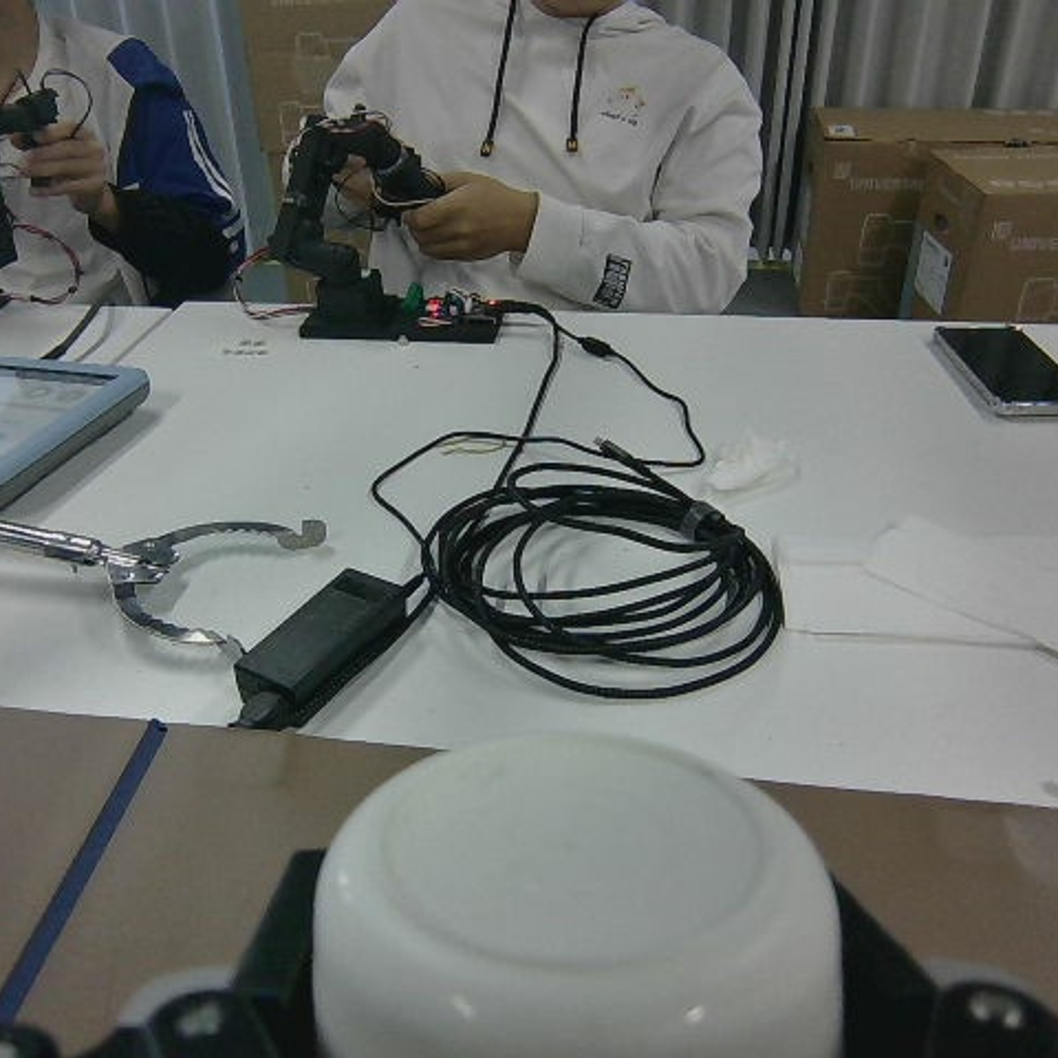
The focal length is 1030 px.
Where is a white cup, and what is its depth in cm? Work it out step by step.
Position in the image: (532, 893)
Opposite edges: (316, 895), (832, 895)
Span in the image = 832 - 316 = 516 px
True span ~ 5.8 cm
Distance = focal length * true span / span in the image = 1030 * 5.8 / 516 = 11.6 cm
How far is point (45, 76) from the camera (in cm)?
136.2
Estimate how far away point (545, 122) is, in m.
1.227
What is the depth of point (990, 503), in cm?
71.9
